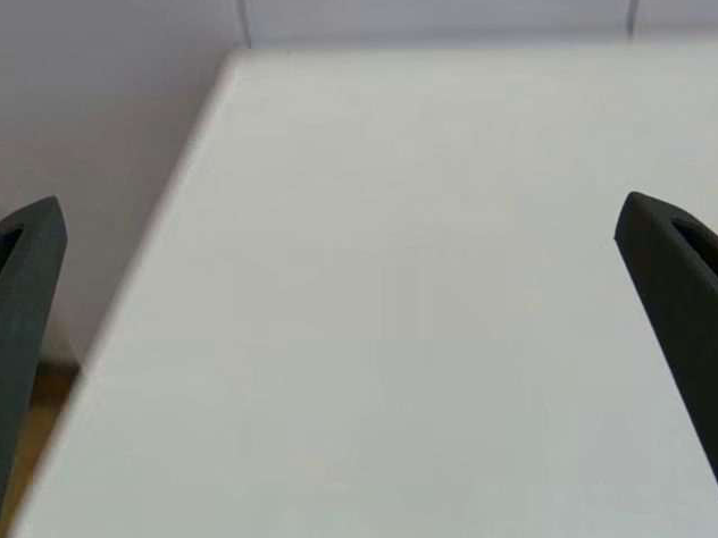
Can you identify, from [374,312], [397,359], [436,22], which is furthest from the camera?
[436,22]

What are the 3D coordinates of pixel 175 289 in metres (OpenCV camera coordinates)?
(-0.136, 0.015, 0.530)

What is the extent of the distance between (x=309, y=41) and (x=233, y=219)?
299mm

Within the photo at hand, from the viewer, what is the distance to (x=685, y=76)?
695 mm

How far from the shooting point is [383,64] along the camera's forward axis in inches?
29.65

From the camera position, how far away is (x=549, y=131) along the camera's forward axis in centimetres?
64.5

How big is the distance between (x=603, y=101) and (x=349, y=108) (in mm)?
230

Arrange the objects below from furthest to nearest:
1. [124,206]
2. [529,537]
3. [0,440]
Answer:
[124,206] → [529,537] → [0,440]

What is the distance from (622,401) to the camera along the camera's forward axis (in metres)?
0.44

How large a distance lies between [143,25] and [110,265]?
0.41m

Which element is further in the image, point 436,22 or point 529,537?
point 436,22

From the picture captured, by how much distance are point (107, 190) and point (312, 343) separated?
603 mm

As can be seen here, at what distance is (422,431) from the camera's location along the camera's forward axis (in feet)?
1.43

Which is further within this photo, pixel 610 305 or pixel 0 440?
pixel 610 305

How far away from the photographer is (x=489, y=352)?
0.47 meters

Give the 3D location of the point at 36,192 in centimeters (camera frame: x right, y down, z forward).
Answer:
(-45.5, -10.8, 99.5)

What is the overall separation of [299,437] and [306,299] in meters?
0.11

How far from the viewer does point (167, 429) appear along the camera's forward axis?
0.44m

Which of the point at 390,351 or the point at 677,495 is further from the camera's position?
the point at 390,351

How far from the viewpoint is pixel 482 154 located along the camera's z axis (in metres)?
0.63

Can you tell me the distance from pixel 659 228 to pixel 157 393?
0.40 meters

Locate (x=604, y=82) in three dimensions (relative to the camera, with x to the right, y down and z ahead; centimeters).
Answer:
(22.7, -17.5, 69.8)

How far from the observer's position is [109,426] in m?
0.45
